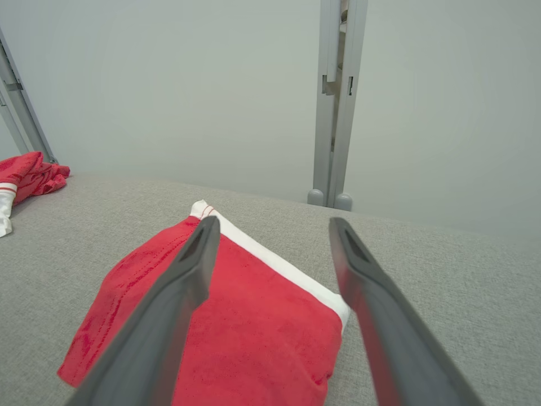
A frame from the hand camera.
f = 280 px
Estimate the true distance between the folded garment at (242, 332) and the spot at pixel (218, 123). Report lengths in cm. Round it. roughly 60 cm
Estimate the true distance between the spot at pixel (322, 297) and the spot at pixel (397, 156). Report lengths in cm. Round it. roughly 49 cm
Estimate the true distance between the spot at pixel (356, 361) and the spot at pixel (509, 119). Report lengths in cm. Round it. roughly 54 cm
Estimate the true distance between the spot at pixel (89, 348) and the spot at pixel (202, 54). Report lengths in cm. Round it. roughly 62 cm
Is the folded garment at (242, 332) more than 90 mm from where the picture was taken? yes
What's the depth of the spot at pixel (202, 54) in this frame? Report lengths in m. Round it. It's about 0.62 m away.
